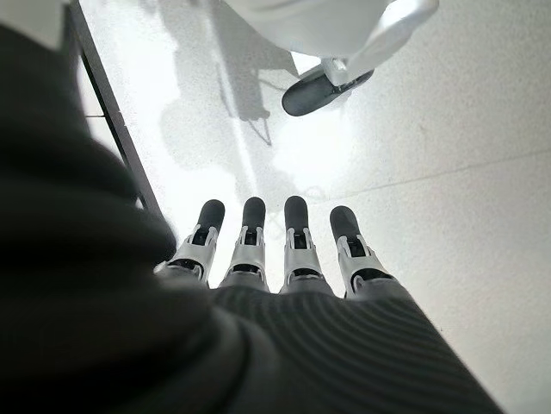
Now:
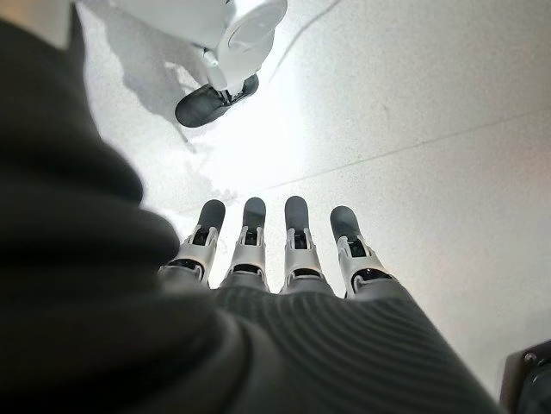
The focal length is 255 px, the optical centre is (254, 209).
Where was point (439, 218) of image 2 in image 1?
[488, 252]
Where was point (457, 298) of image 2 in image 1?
[507, 344]
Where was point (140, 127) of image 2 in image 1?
[172, 148]
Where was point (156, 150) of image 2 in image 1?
[185, 168]
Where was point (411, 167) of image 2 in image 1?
[454, 194]
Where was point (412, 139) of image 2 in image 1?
[456, 162]
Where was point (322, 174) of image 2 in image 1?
[347, 197]
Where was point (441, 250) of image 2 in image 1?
[489, 288]
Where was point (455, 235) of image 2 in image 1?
[508, 272]
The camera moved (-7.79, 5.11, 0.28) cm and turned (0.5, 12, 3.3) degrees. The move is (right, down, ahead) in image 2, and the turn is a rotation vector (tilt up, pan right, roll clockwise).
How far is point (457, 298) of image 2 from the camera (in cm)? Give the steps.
Same point in image 1: (507, 344)
Lens distortion: too large to triangulate
Estimated depth ≈ 74.3 cm
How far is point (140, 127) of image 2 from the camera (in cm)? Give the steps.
Same point in image 1: (172, 148)
Lens distortion: small
Corrected for the turn = (172, 148) rotated by (-0.5, -12, -3.3) degrees = (104, 151)
Shift in x = 104 − 140 = -36 px
Pixels from centre = 104 − 254 = -150 px
Depth = (focal length × move right − pixels from centre × move ahead) ÷ shift = (255 × (-7.79) − (-150) × 0.28) ÷ (-36) = (-1986.45 − (-42)) ÷ (-36) = -1944.45 ÷ (-36) = 54.0 cm
